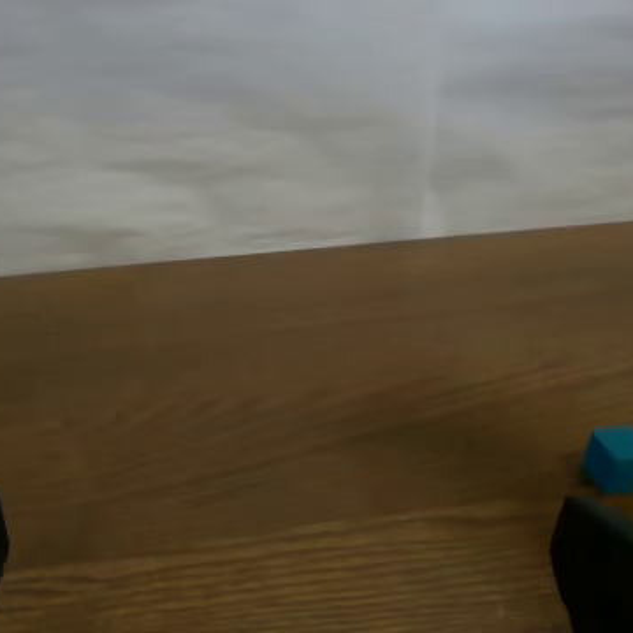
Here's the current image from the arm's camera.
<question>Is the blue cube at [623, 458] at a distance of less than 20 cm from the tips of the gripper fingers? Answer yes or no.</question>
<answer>no</answer>
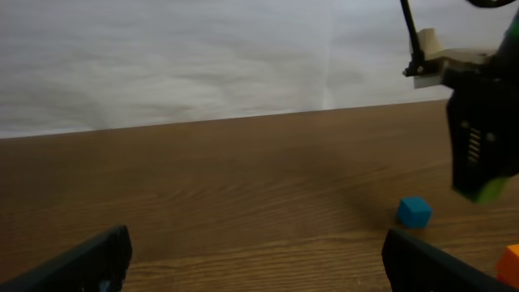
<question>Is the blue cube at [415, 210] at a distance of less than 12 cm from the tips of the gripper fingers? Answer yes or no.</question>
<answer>no</answer>
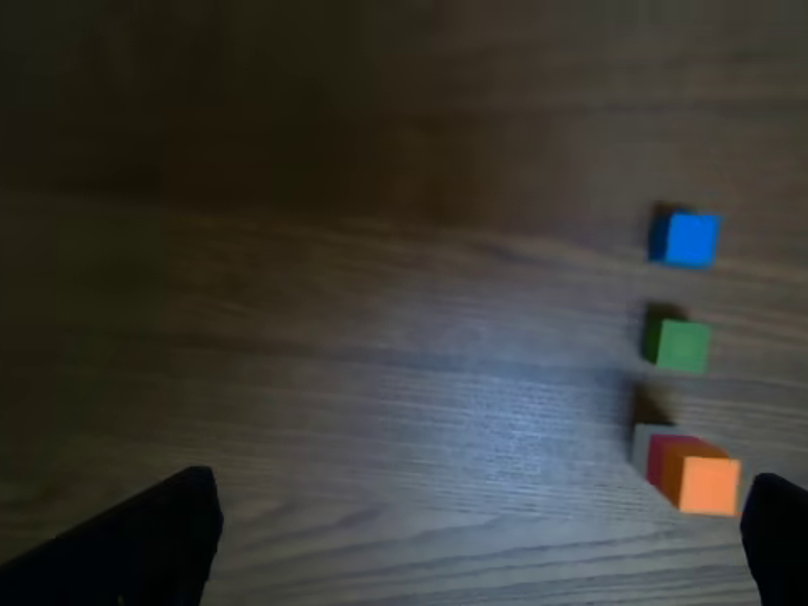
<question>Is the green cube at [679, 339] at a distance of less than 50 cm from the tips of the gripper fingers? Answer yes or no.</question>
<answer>yes</answer>
